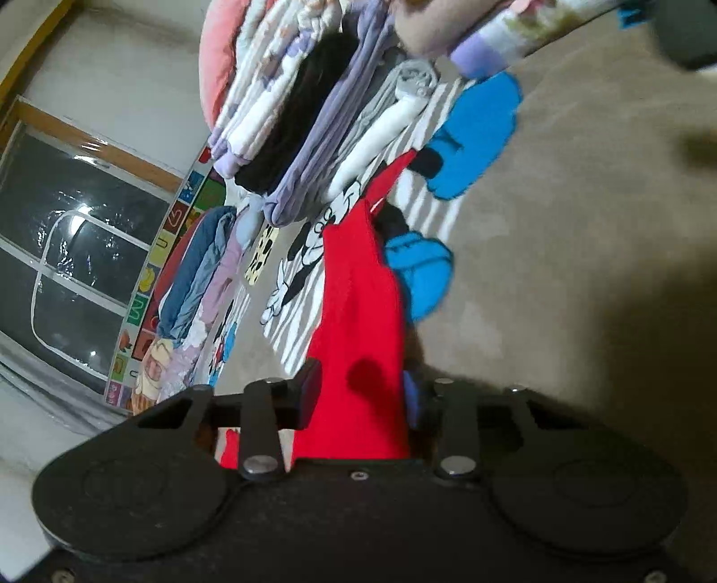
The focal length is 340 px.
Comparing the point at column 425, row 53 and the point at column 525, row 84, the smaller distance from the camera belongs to the point at column 525, row 84.
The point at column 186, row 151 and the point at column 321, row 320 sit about 162.0 cm from each other.
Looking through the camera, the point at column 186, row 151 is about 142.9 cm away.
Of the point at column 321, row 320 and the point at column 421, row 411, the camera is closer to the point at column 421, row 411.
